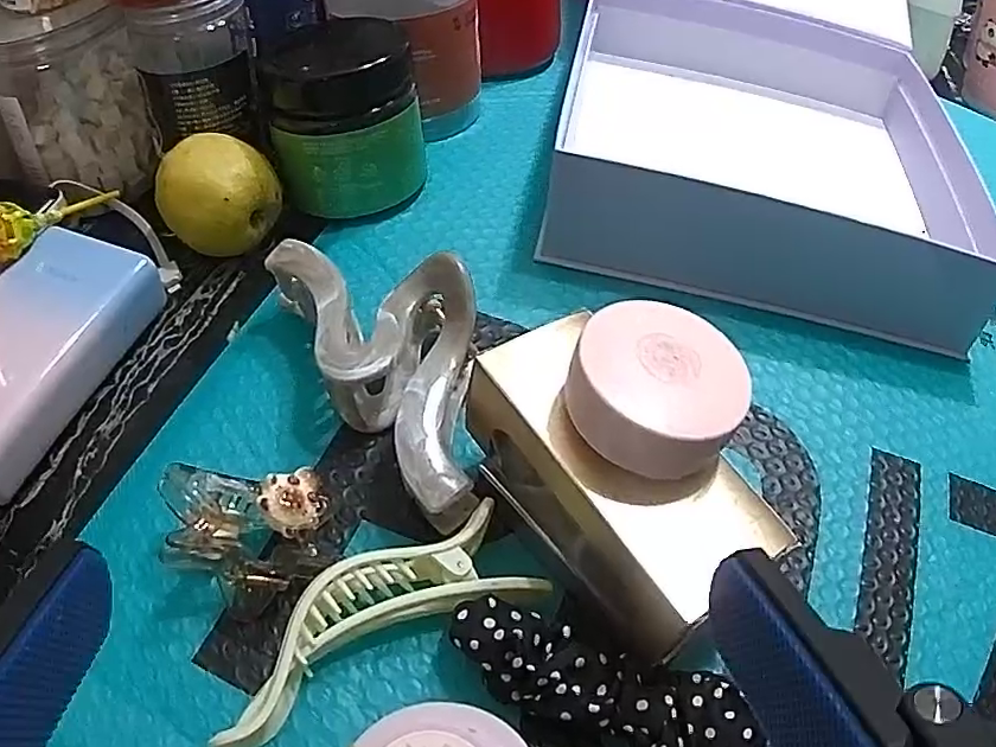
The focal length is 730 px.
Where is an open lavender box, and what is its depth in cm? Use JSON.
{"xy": [763, 153], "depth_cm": 37.0}
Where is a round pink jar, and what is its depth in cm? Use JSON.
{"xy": [656, 384], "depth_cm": 17.5}
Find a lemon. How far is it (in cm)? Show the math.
Location: (217, 195)
Edges: (190, 248), (243, 142)
Apparent span = sqrt((243 - 190)^2 + (248 - 142)^2) = 119 px
Physical span: about 5.2 cm
Depth = focal length * physical span / apparent span = 730 * 5.2 / 119 = 31.9 cm
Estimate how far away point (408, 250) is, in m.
0.33
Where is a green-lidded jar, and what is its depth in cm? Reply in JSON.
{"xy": [353, 117], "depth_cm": 30.2}
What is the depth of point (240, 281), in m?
0.32
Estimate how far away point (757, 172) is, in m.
0.36
